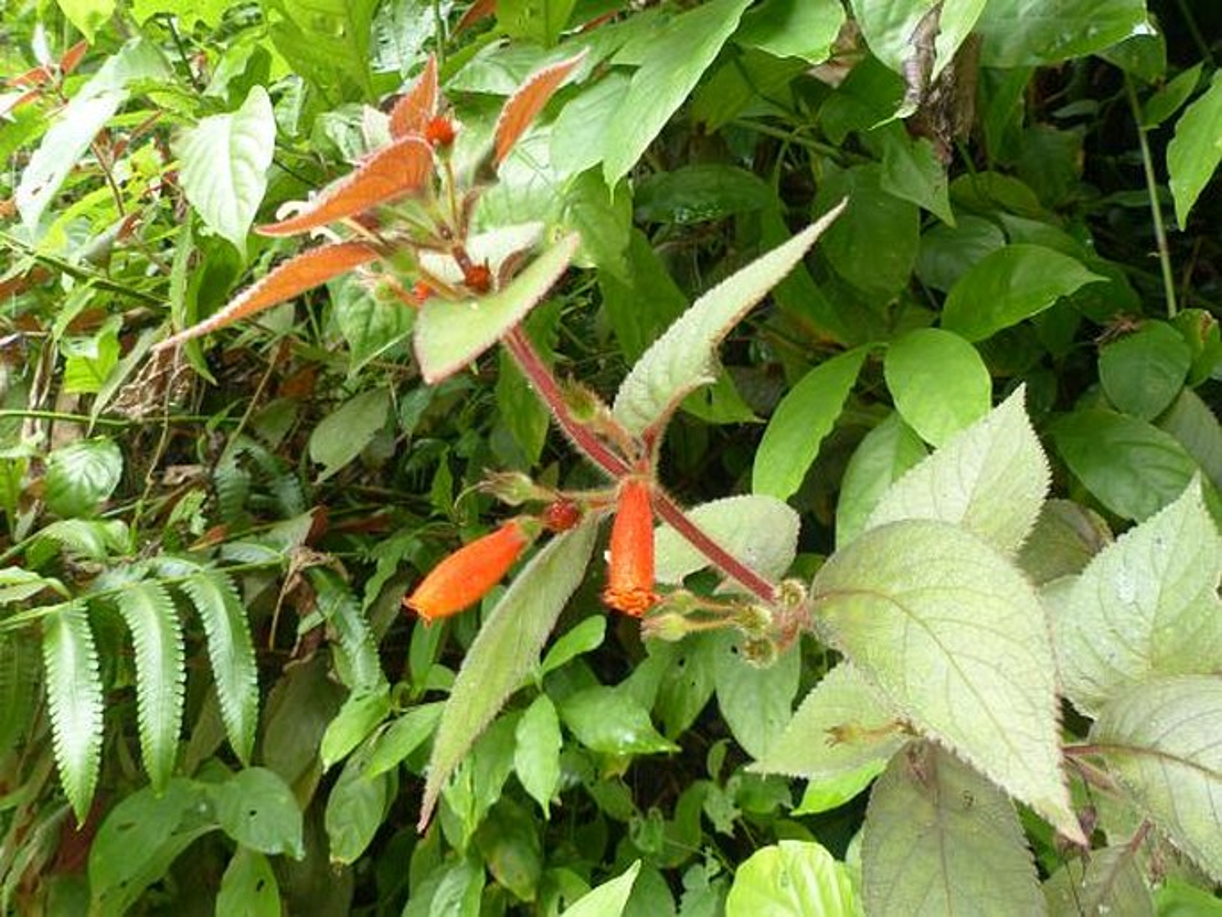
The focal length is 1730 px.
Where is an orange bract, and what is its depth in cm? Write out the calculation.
Location: (364, 186)
Opposite edges: (263, 234), (432, 150)
Size in the image = √((432 − 263)² + (234 − 150)²) = 189 px
Actual size ≈ 3.5 cm
Depth = focal length × actual size / size in the image = 1730 × 3.5 / 189 = 32.0 cm
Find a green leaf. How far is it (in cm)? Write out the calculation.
Location: (955, 652)
Opposite edges: (858, 537), (1080, 834)
Size in the image = √((1080 − 858)² + (834 − 537)²) = 371 px
Actual size ≈ 6.6 cm
Depth = focal length × actual size / size in the image = 1730 × 6.6 / 371 = 30.8 cm
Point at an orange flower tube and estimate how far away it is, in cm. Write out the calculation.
Location: (632, 552)
Opposite edges: (628, 612), (635, 479)
Size in the image = √((635 − 628)² + (612 − 479)²) = 133 px
Actual size ≈ 2.7 cm
Depth = focal length × actual size / size in the image = 1730 × 2.7 / 133 = 35.1 cm
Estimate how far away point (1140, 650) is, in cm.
39.6
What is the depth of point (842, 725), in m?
0.387
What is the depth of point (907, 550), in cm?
33.0
